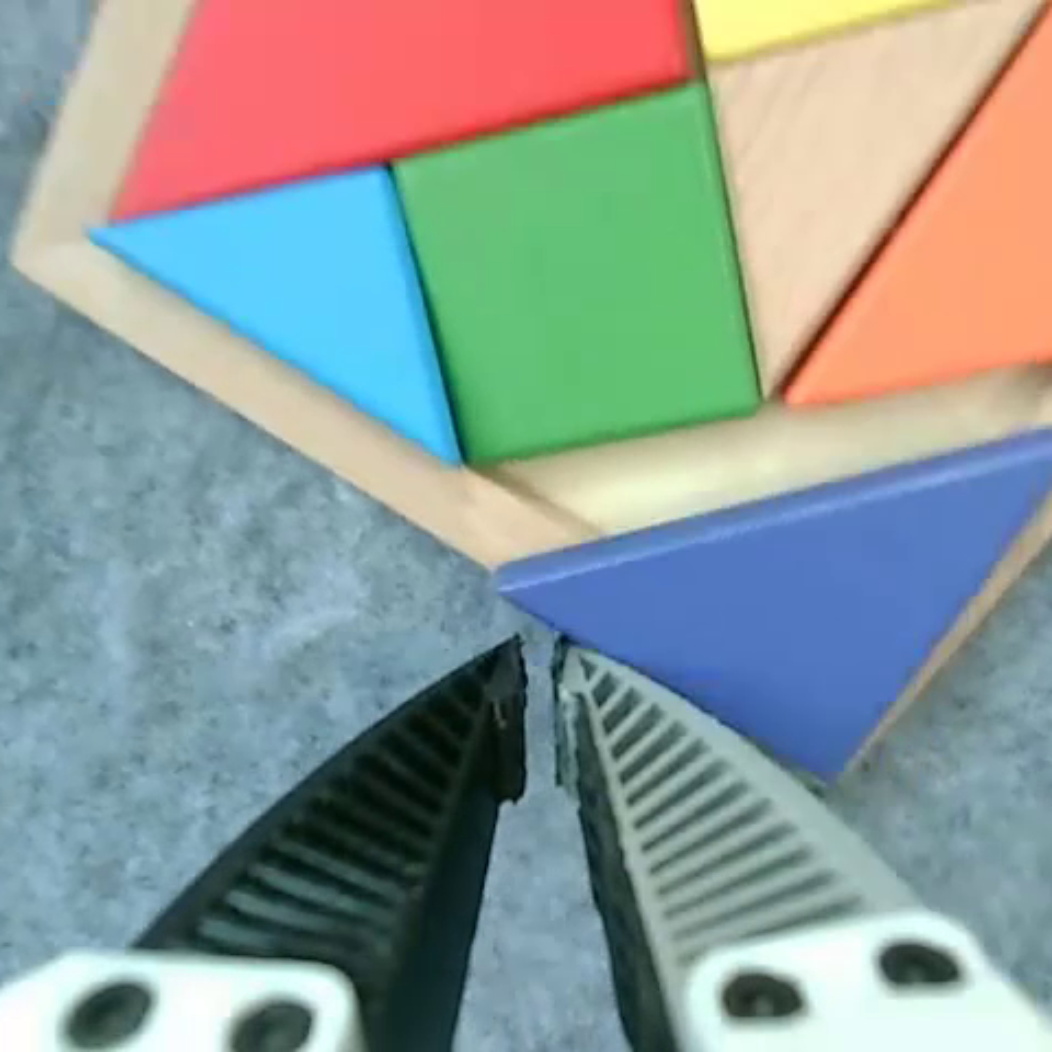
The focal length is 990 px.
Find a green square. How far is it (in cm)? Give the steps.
Location: (573, 239)
Edges: (548, 123), (624, 436)
Apparent size = √((624 - 548)² + (436 - 123)²) = 322 px
True size ≈ 3.5 cm
Distance from the camera = focal length × true size / apparent size = 990 × 3.5 / 322 = 10.8 cm
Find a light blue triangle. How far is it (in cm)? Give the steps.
Location: (305, 264)
Edges: (272, 351), (385, 171)
Apparent size = √((385 - 272)² + (351 - 171)²) = 213 px
True size ≈ 2.4 cm
Distance from the camera = focal length × true size / apparent size = 990 × 2.4 / 213 = 11.2 cm
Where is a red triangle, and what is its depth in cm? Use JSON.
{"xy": [286, 88], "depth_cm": 10.8}
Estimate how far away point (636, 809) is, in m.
0.097
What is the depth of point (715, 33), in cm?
10.1
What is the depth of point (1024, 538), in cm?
11.4
